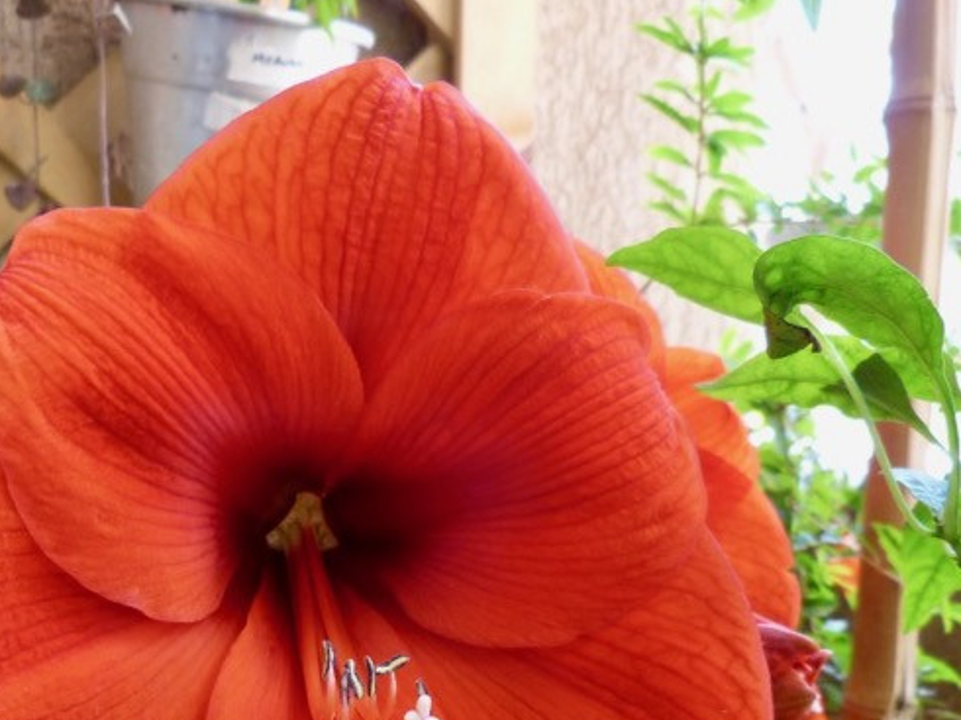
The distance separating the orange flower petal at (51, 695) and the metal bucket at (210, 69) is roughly 0.451 m.
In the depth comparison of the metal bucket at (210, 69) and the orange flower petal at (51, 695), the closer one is the orange flower petal.
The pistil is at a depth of 0.343 m.
